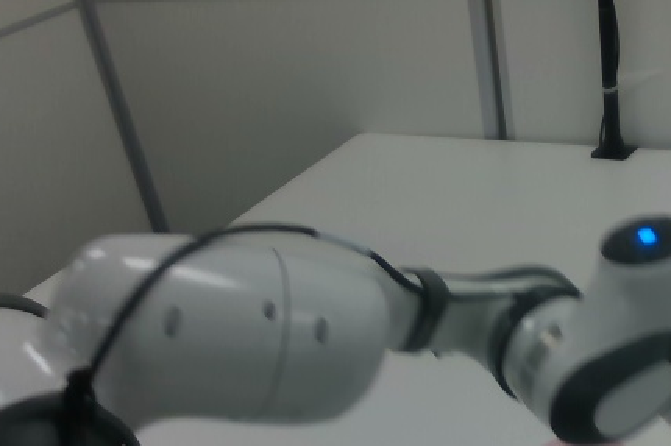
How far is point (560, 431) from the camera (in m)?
0.680
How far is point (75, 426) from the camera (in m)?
0.473
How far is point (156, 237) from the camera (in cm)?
52.8
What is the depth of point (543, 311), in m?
0.707
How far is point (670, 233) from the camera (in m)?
0.663
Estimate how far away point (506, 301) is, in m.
0.734
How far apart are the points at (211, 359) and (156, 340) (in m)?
0.030
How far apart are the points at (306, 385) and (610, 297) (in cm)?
23.4
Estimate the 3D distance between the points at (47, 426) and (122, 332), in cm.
6.0
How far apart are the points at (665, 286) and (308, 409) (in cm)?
26.3
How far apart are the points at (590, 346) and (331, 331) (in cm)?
20.3
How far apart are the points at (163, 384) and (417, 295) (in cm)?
22.9
